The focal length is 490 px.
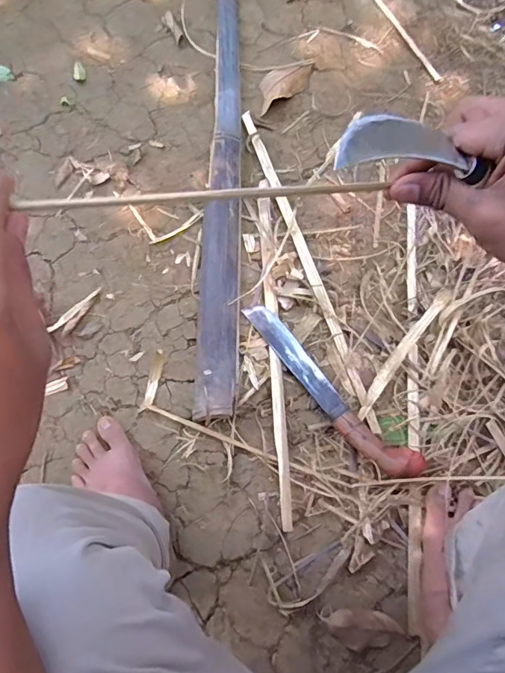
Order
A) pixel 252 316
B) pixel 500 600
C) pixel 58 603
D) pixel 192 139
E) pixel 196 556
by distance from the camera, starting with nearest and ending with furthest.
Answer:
1. pixel 58 603
2. pixel 500 600
3. pixel 196 556
4. pixel 252 316
5. pixel 192 139

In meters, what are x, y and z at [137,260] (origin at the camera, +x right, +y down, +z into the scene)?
(-0.202, -0.135, 0.859)

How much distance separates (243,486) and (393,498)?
0.696 feet

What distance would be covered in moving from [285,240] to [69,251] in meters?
0.388

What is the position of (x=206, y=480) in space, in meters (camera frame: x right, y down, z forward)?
(-0.067, 0.211, 0.713)

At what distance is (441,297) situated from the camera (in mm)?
744

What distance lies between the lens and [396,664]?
0.633 metres

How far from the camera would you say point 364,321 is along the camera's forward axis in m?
0.775

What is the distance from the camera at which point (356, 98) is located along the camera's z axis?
985 millimetres

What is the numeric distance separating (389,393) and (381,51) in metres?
0.757

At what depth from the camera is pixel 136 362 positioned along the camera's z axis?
0.777 meters

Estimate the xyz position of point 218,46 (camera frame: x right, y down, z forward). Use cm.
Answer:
(-7.1, -60.9, 102.4)

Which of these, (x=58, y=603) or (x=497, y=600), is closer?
(x=58, y=603)

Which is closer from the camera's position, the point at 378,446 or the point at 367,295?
the point at 378,446

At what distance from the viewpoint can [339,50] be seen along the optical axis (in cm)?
104.9

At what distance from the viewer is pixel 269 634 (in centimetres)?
64.3

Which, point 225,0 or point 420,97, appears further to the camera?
point 225,0

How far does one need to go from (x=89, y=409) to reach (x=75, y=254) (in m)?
0.289

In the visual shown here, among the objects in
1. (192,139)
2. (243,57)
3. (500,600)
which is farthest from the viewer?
(243,57)

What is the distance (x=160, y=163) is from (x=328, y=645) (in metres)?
0.841

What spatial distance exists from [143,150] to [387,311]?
563mm

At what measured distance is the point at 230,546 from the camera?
687 millimetres

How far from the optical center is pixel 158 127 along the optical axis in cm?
98.4
